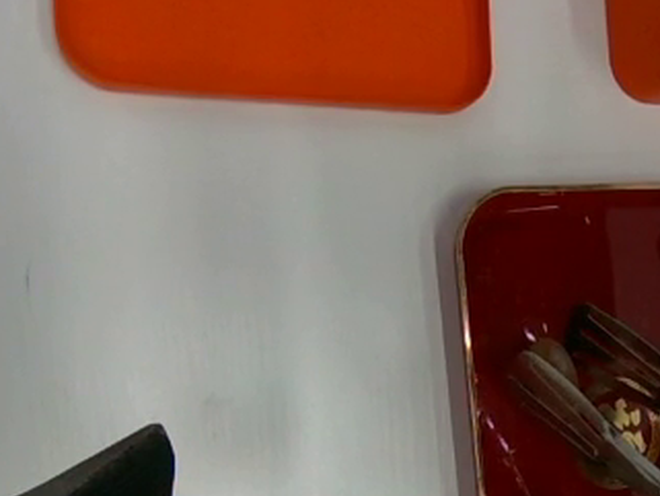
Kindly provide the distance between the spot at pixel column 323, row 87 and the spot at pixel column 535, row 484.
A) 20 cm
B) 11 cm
A
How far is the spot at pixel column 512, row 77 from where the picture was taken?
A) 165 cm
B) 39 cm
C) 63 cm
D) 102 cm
B
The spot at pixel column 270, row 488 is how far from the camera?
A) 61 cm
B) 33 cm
B
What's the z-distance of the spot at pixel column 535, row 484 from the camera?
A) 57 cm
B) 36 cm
B
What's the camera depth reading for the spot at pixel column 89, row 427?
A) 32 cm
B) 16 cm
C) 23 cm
A
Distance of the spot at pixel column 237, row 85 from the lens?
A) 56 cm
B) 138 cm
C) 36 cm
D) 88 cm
C
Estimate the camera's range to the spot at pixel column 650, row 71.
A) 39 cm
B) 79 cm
A
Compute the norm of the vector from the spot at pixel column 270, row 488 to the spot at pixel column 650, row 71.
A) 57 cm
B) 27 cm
B
